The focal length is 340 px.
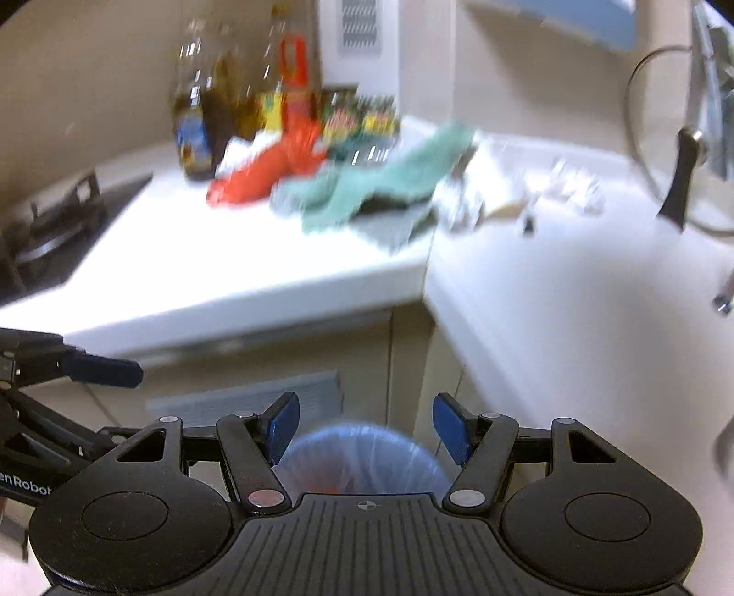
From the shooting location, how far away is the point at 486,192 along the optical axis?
31.2 centimetres

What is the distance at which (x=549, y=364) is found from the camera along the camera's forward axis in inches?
7.09

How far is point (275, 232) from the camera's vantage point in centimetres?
31.4

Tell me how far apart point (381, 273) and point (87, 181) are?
61.2cm

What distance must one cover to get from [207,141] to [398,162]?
0.299m

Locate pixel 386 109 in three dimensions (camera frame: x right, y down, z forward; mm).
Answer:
(43, -355, 511)

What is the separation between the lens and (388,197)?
31.4 cm

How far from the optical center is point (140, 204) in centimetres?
43.9

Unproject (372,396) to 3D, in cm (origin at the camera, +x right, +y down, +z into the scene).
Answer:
(1.4, 9.7, 40.4)

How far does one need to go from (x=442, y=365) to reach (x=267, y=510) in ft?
1.004

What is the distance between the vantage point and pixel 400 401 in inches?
16.72

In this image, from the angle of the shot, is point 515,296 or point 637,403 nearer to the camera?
point 637,403

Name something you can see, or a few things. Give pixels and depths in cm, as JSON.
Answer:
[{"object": "crumpled red wrapper", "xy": [271, 169], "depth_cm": 36.9}, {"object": "white countertop", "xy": [229, 274], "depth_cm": 26.2}]

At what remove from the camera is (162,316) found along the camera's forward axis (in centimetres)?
23.7

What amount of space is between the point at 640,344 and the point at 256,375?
0.347 m

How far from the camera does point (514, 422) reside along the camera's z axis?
91 millimetres

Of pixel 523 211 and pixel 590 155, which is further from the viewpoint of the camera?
pixel 590 155

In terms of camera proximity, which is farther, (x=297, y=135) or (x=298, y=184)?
(x=297, y=135)
